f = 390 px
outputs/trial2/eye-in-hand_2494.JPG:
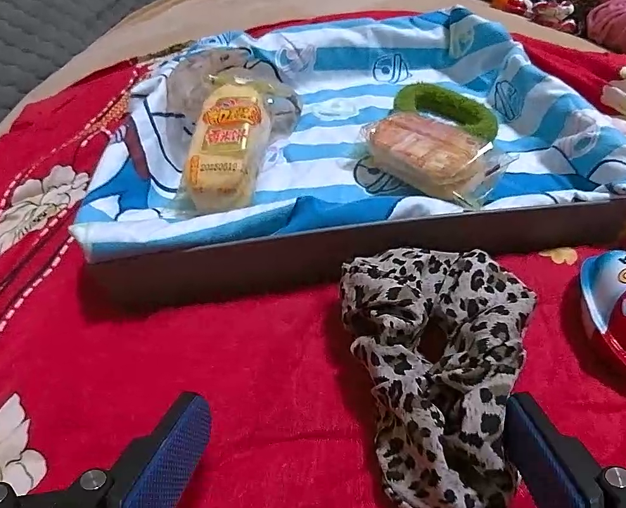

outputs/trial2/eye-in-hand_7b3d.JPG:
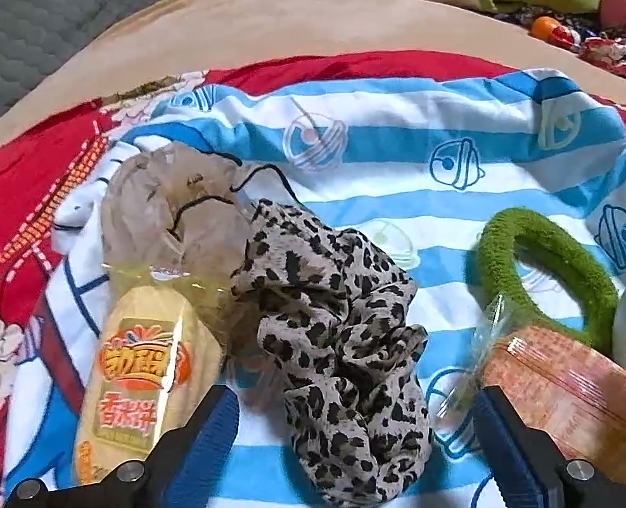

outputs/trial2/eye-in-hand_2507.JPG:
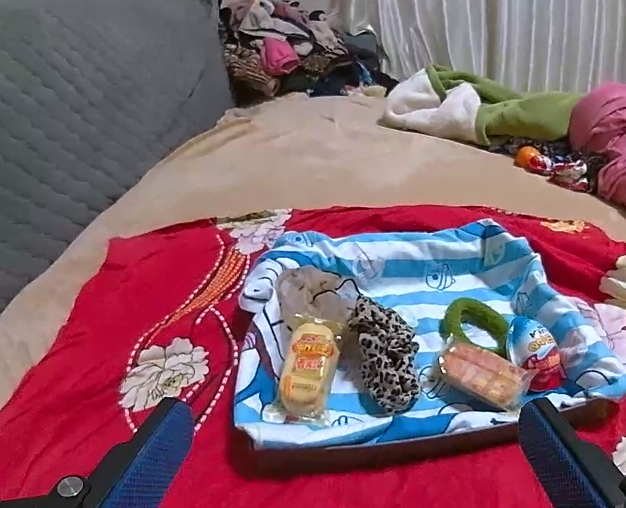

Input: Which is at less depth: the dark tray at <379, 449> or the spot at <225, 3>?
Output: dark tray at <379, 449>
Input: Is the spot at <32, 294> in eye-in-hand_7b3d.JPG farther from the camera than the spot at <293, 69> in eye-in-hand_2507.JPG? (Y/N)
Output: N
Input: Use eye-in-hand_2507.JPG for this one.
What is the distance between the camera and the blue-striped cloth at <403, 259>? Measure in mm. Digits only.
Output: 440
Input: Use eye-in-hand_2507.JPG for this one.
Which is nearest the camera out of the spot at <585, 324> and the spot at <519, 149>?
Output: spot at <585, 324>
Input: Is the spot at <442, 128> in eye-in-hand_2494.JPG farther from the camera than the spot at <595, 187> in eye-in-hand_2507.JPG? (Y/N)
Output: N
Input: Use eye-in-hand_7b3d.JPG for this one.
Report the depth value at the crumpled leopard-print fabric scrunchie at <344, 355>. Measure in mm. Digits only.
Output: 115
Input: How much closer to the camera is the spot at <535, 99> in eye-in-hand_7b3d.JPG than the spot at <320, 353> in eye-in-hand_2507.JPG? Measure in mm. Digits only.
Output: 108
